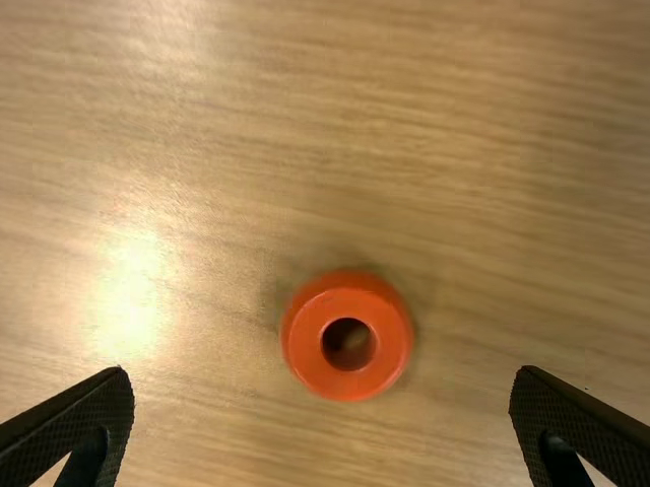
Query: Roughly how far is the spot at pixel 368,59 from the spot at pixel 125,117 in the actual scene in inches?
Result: 3.4
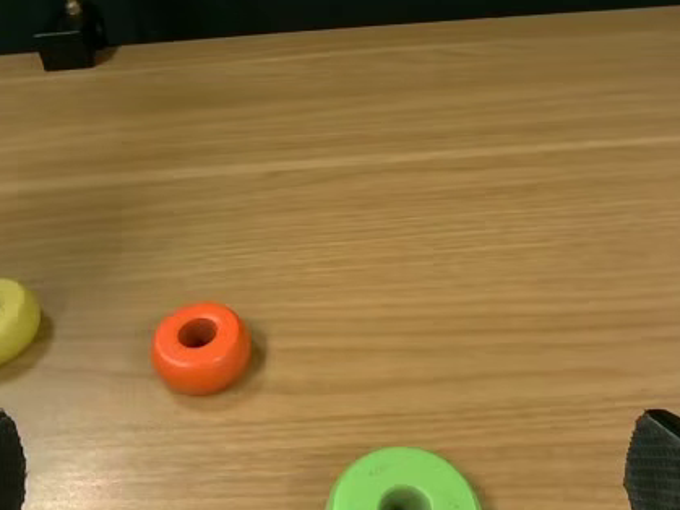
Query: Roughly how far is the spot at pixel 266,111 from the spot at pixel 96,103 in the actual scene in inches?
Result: 5.8
